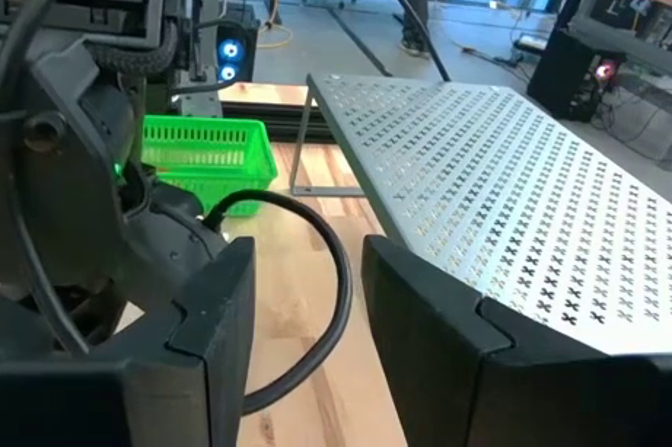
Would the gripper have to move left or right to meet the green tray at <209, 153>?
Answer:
left
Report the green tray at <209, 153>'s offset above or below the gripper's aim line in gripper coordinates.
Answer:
3.8 inches down
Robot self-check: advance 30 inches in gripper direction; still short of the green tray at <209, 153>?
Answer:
no
